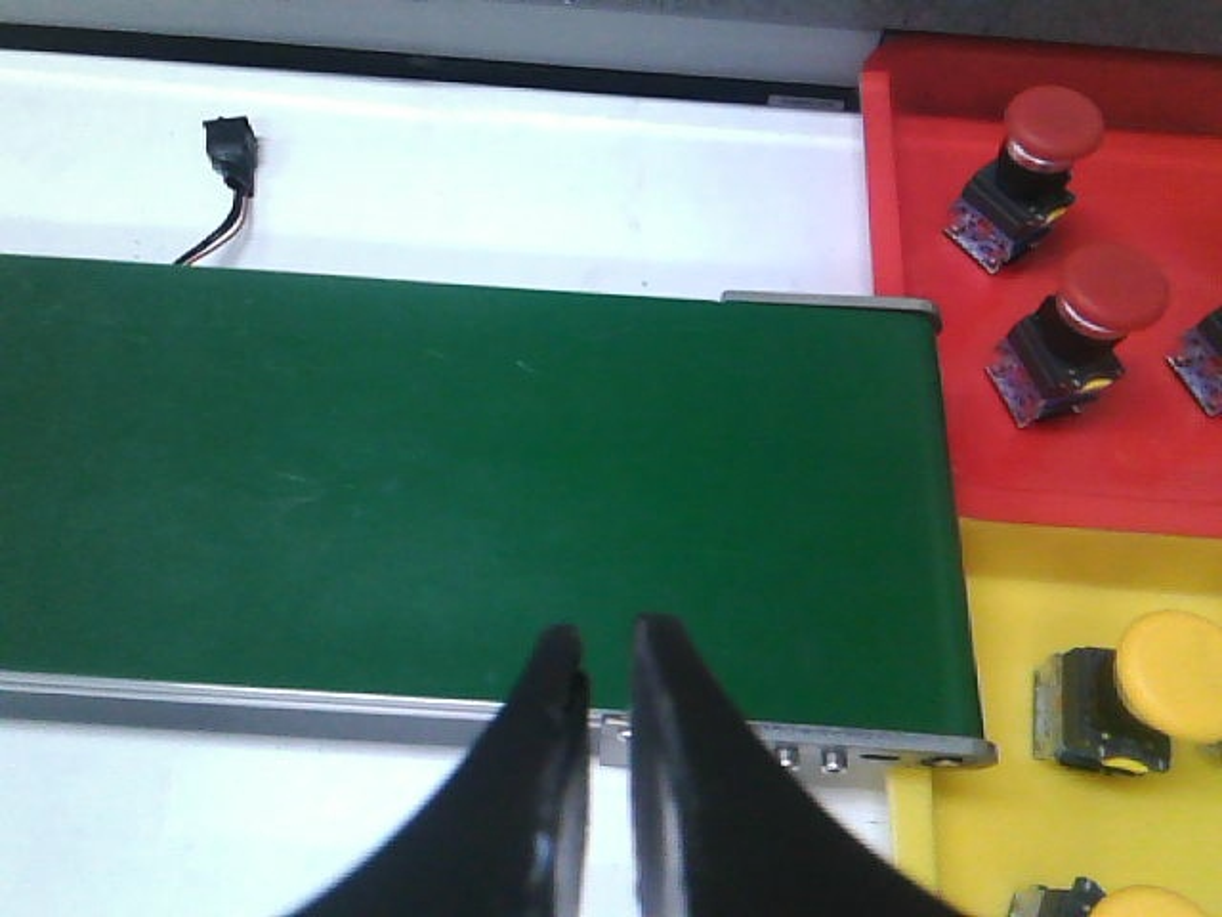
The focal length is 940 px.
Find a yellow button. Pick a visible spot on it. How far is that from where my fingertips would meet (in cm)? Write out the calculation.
Where the fingertips would meet: pixel (628, 695), depth ≈ 11.7 cm
Yellow button: pixel (1169, 654), depth ≈ 27.1 cm
Forward = object depth − fingertip depth = 27.1 − 11.7 = 15.4 cm
Right of the fingertips ≈ 15.9 cm
Down from the fingertips ≈ 3.0 cm
Total distance = √(forward² + right² + down²) = √(15.4² + 15.9² + 3.0²) = 22.3 cm
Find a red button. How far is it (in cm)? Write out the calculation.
Position in the image: (1054, 123)
Edges: (1007, 125), (1102, 125)
Apparent size = 1102 − 1007 = 95 px
Real size ≈ 3.5 cm
Distance = focal length × real size ÷ apparent size = 940 × 3.5 ÷ 95 = 34.6 cm
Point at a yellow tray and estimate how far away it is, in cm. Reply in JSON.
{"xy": [1020, 822], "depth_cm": 32.0}
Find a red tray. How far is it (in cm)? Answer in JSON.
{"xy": [1131, 463], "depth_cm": 38.4}
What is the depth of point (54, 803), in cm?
32.0
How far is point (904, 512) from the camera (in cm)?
30.1
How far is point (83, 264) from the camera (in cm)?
33.8
